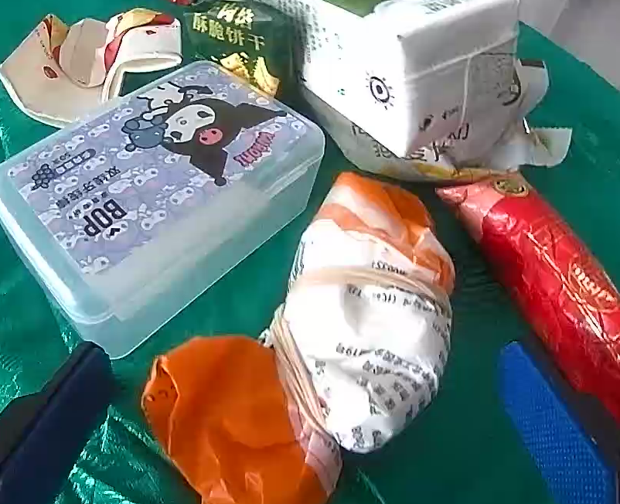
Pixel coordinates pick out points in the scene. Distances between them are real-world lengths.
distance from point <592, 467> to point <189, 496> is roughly 8.8 centimetres
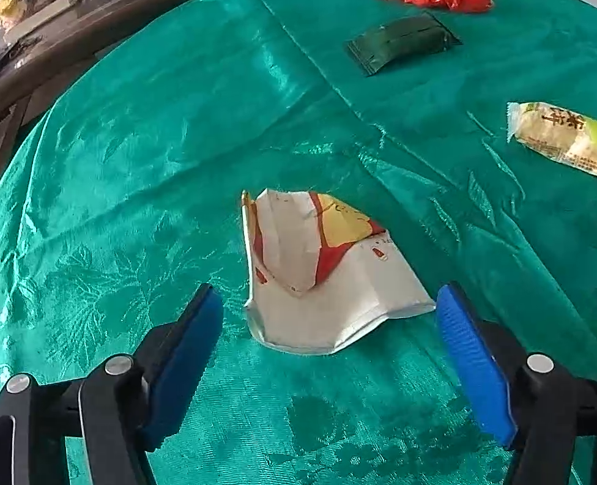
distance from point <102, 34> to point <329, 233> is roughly 42.4 centimetres
